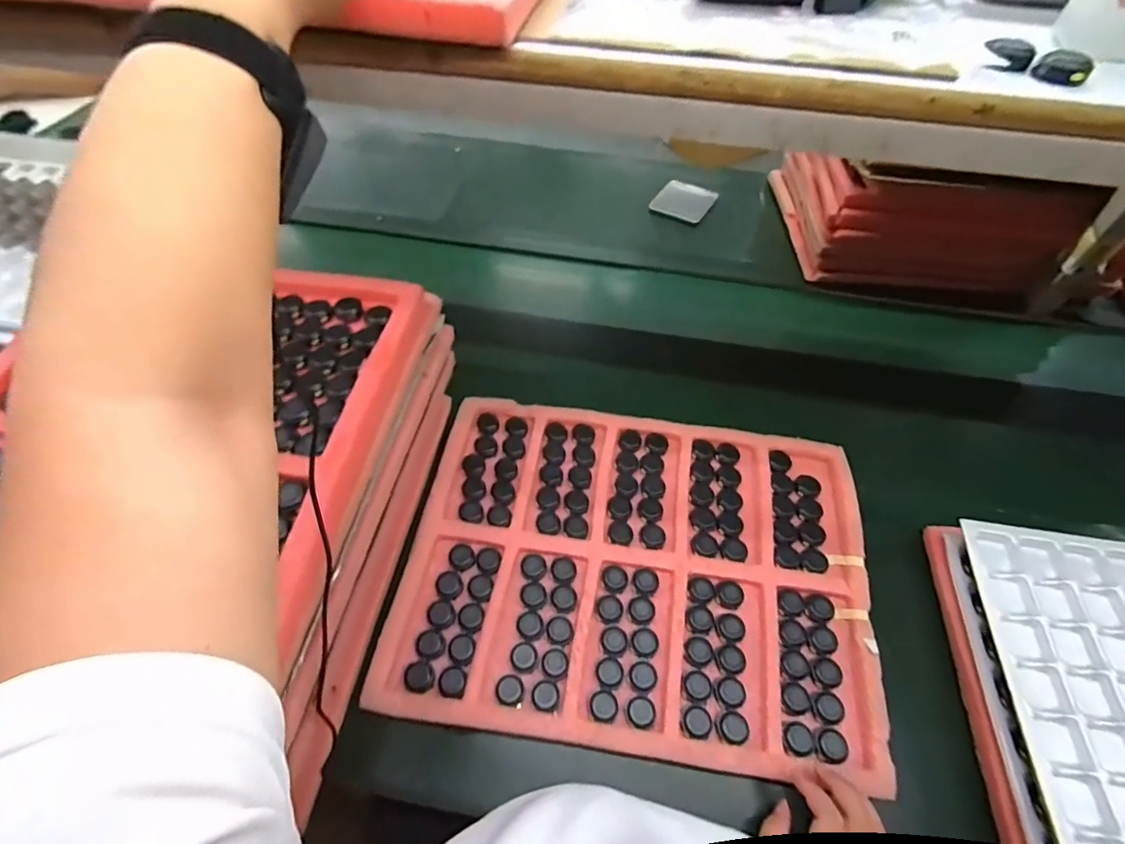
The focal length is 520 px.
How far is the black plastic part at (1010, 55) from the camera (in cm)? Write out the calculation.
Edges: (984, 46), (1036, 50)
True size ~ 3.4 cm
Size in pixels = sqrt((1036 - 984)**2 + (50 - 46)**2) = 52 px
Distance from the camera = focal length * true size / size in pixels = 520 * 3.4 / 52 = 34.0 cm
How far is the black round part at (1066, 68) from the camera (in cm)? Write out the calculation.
Edges: (1035, 63), (1092, 72)
True size ~ 3.7 cm
Size in pixels = sqrt((1092 - 1035)**2 + (72 - 63)**2) = 58 px
Distance from the camera = focal length * true size / size in pixels = 520 * 3.7 / 58 = 33.2 cm
